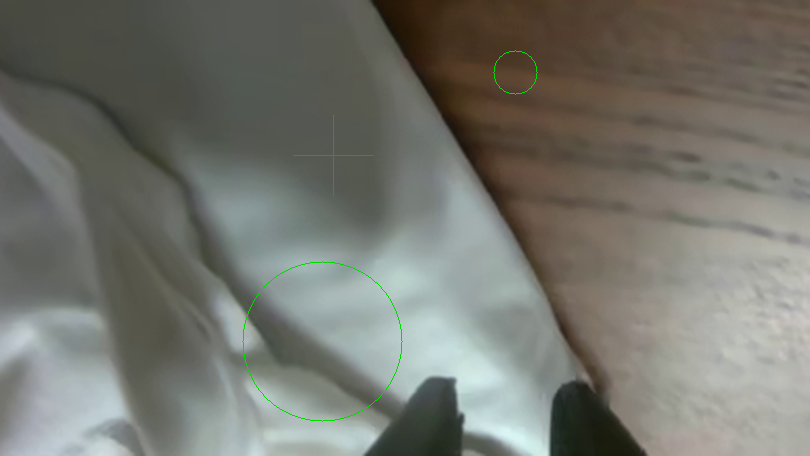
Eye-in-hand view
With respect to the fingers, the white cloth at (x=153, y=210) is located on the left.
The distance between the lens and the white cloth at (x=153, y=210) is 14 cm.
